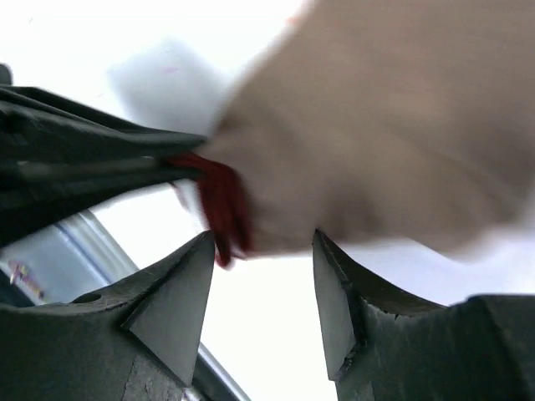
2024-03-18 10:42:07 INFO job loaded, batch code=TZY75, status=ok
[request] Along the approach axis only, how far from the fingertips to the maroon cuff seen at (221, 205) in cm?
[reply] ~2 cm
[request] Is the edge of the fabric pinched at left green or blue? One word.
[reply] Red
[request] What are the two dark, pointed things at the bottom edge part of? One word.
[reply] Gripper
[request] Looking at this photo, what's the depth of the spot seen at (376, 125) in cm?
[reply] ~11 cm
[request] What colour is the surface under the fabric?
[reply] The surface is white.
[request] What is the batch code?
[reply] The batch code is TZY75.
